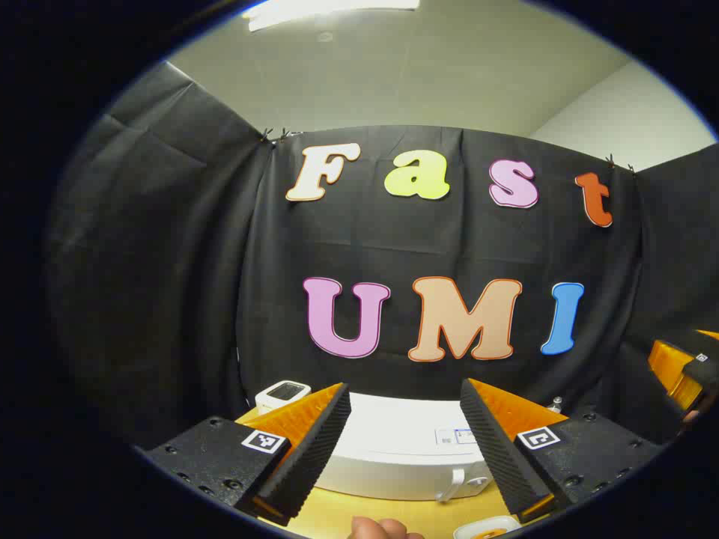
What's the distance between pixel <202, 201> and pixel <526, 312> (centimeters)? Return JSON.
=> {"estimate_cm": 116.3}
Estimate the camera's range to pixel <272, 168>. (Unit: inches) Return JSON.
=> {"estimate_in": 36.3}
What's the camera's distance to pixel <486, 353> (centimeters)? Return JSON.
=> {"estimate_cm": 62.5}
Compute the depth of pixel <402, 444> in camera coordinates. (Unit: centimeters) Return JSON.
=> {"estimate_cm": 32.2}
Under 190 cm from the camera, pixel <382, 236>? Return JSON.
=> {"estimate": true}
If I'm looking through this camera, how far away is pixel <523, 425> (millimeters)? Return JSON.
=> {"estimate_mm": 66}
